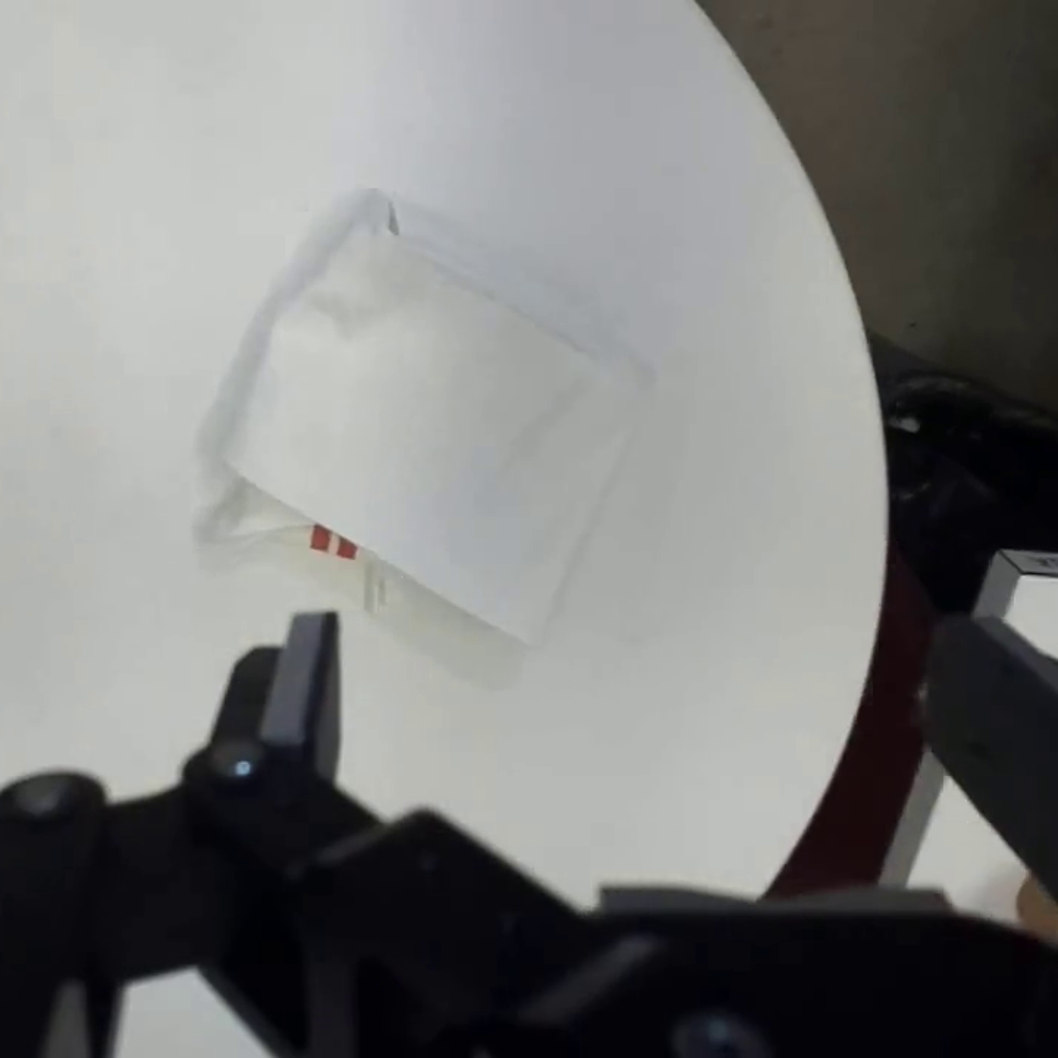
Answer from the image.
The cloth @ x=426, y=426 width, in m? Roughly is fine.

Approx. 0.19 m.

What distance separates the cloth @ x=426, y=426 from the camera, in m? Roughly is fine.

Approx. 0.51 m.

